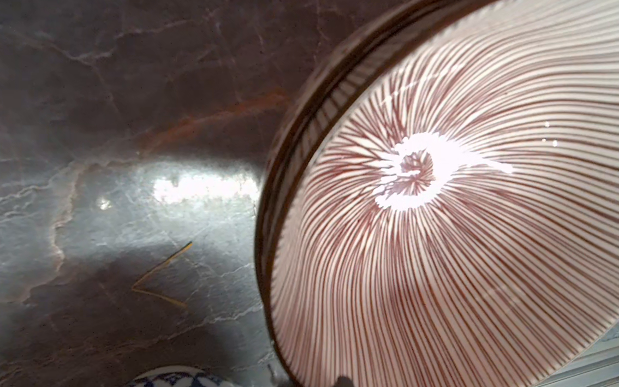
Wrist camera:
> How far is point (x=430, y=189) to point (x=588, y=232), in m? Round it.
Around 0.05 metres.
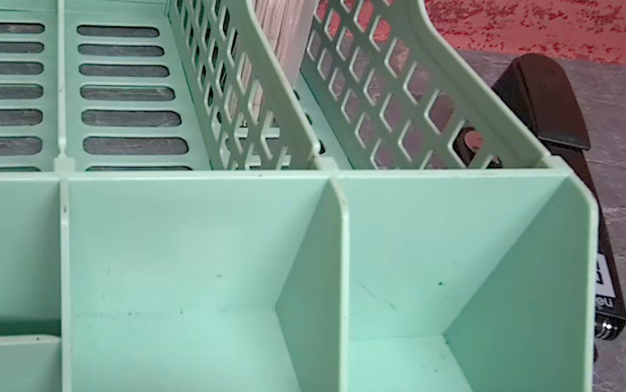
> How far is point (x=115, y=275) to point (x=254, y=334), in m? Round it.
Around 0.05 metres.
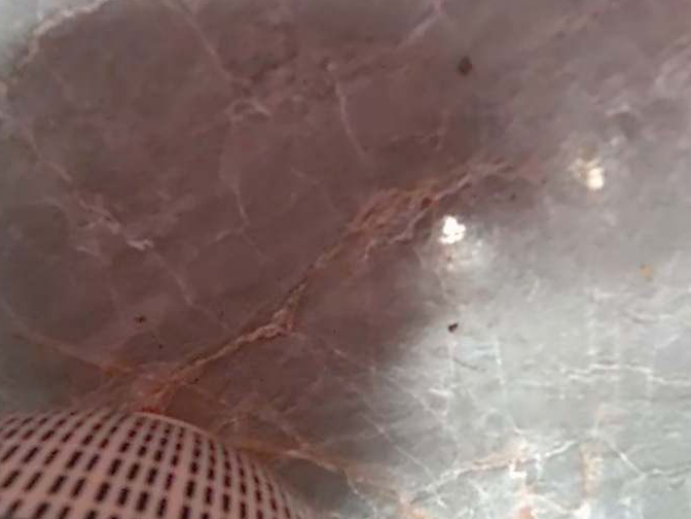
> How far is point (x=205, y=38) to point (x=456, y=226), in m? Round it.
Around 0.05 metres.
